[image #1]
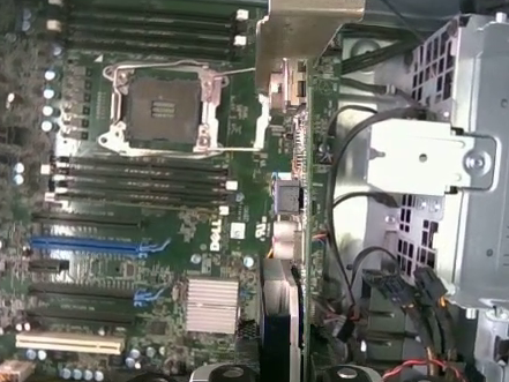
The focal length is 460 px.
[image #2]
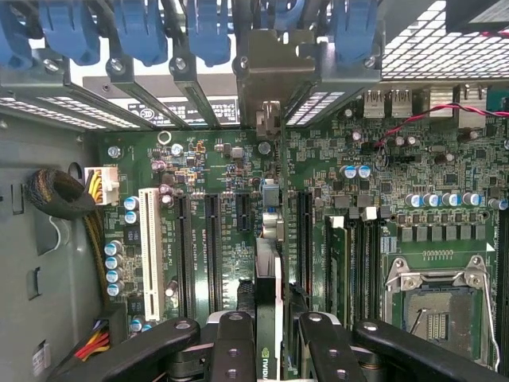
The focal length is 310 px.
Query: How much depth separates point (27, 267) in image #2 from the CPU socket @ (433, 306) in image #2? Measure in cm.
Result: About 7.0 cm further away.
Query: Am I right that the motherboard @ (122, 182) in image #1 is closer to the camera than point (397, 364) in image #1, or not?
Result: No.
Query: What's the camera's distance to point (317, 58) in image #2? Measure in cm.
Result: Roughly 10.1 cm.
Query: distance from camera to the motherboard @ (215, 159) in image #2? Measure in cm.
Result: Its depth is about 21.0 cm.
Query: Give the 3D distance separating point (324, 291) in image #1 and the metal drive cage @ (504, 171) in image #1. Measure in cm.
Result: My estimate is 16.7 cm.
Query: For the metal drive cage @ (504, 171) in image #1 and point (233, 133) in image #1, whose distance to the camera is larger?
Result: That's point (233, 133) in image #1.
